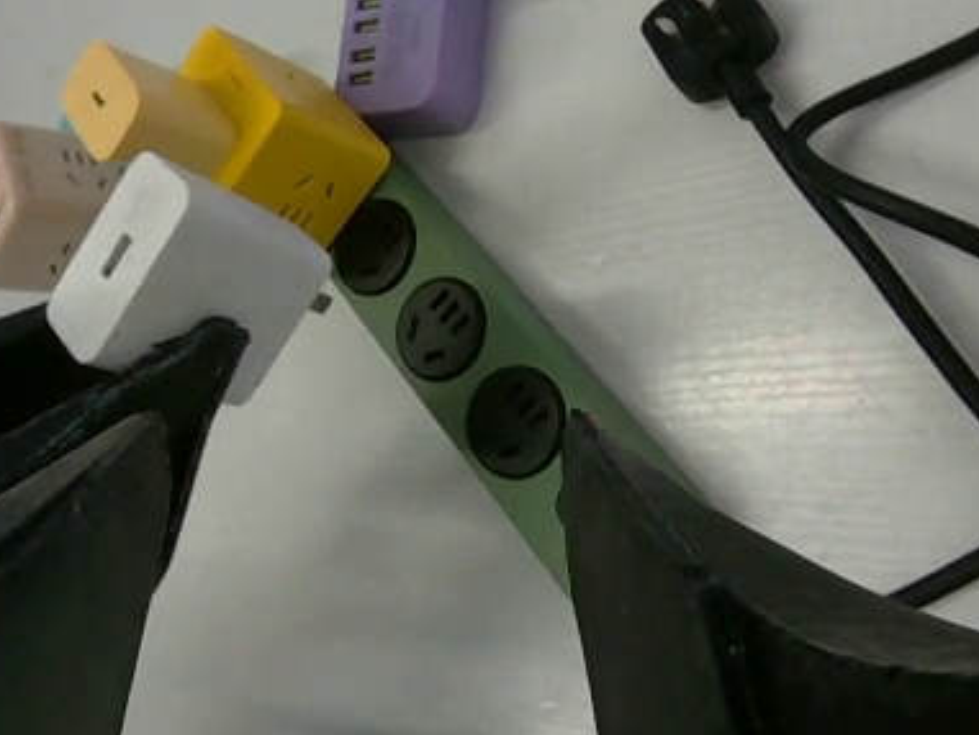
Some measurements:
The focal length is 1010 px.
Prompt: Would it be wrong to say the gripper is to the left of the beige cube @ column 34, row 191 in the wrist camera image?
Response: yes

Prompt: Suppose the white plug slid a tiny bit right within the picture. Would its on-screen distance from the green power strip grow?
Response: no

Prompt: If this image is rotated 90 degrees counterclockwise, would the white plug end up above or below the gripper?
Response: below

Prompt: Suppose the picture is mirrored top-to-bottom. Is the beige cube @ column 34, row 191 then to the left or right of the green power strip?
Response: left

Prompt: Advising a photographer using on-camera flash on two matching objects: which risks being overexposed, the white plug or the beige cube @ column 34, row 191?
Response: the white plug

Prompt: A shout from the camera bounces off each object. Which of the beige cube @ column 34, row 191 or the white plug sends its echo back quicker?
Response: the white plug

